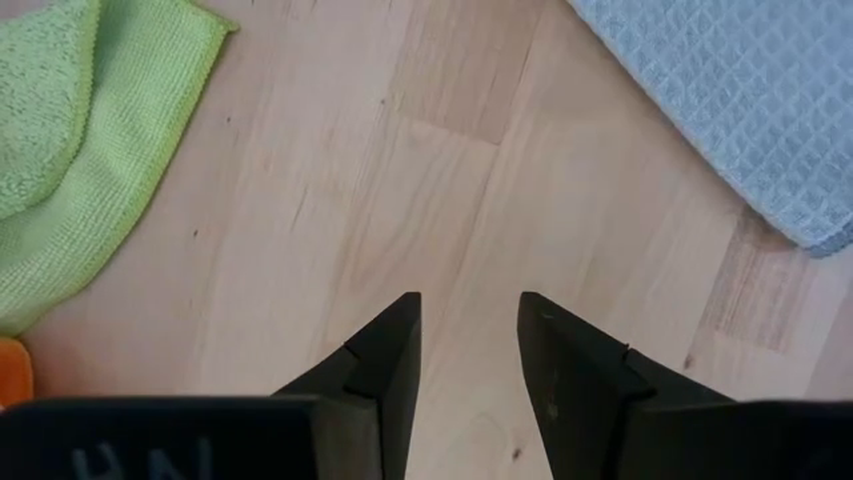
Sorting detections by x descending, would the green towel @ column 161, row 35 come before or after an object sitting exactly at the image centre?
after
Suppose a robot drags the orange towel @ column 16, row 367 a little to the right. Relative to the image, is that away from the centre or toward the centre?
toward the centre
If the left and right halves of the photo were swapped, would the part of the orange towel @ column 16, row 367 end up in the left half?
no
